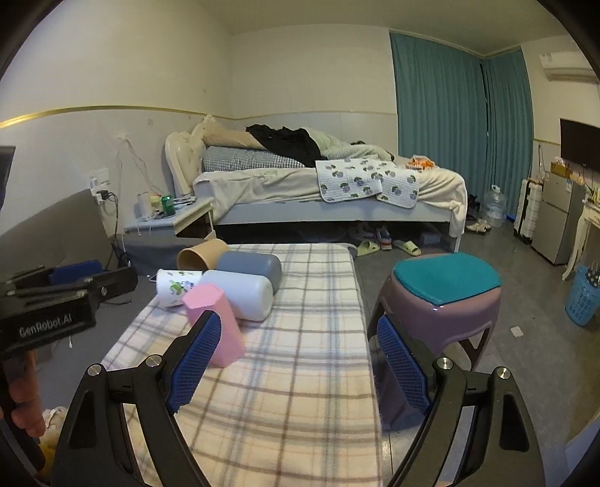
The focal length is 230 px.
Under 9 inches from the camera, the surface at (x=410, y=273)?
no
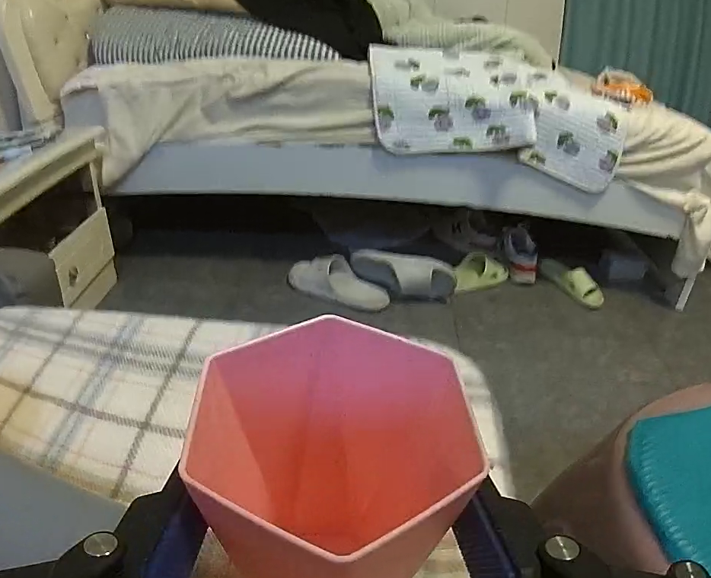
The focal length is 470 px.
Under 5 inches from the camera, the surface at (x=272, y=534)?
yes
